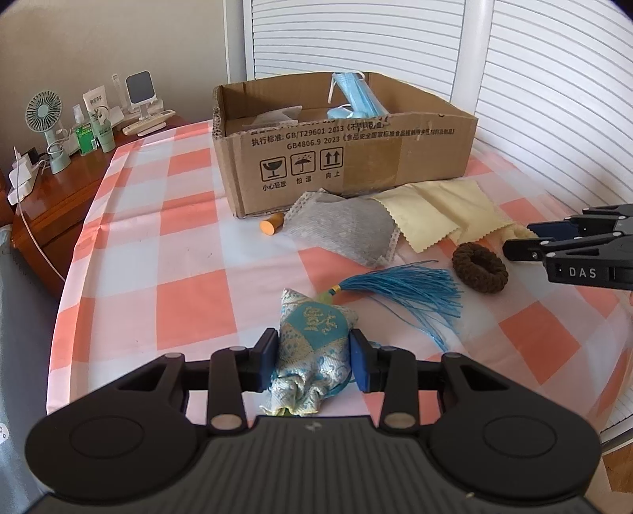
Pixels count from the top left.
### Quick one: depth of pixel 389,185? Reply in plain English.
The image puts pixel 389,185 at a depth of 10.1 inches.

### Is pixel 447,91 or pixel 371,95 the nearer one? Reply in plain English.
From the camera's viewpoint, the closer of pixel 447,91 and pixel 371,95 is pixel 371,95.

### Give the depth of pixel 178,34 relative to the camera. Reply in plain English.
Seen from the camera, pixel 178,34 lies at a depth of 24.5 inches.

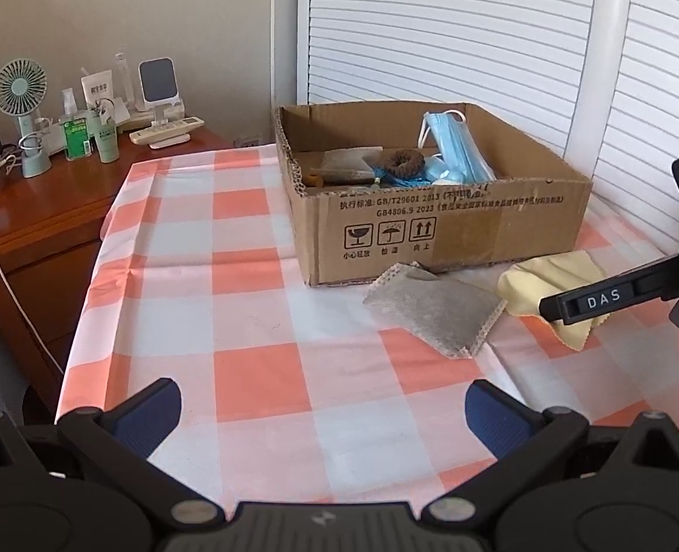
### Quick one: depth of pixel 504,193? Reply in plain English.
The image puts pixel 504,193 at a depth of 11.7 inches.

### Is pixel 659,325 or pixel 93,242 the nearer one? Reply in plain English.
From the camera's viewpoint, the closer of pixel 659,325 and pixel 93,242 is pixel 659,325.

### Give the depth of pixel 190,111 relative to the camera. Reply in plain English.
Seen from the camera, pixel 190,111 lies at a depth of 37.0 inches.

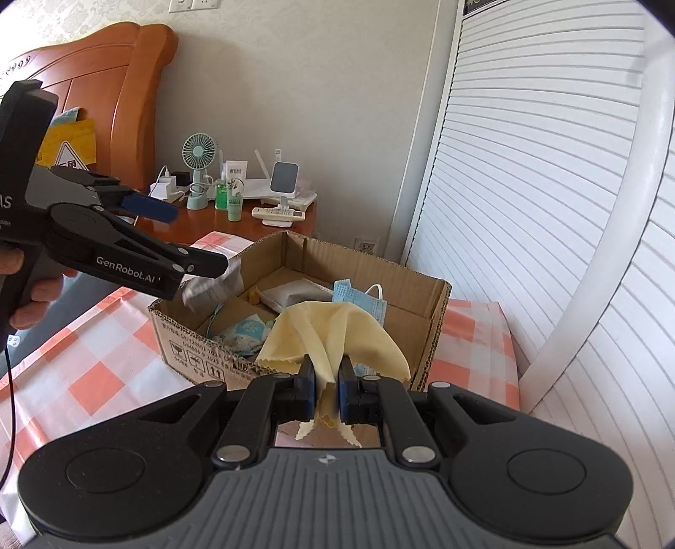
### Quick one: depth of pixel 318,154? Reply in plain English.
The image puts pixel 318,154 at a depth of 37.6 inches.

### Is pixel 411,135 or pixel 372,273 the nearer one? Reply in plain English.
From the camera's viewpoint, the closer of pixel 411,135 and pixel 372,273 is pixel 372,273.

### Give the depth of pixel 93,110 relative to the camera. Reply in plain English.
Seen from the camera, pixel 93,110 lies at a depth of 25.4 inches.

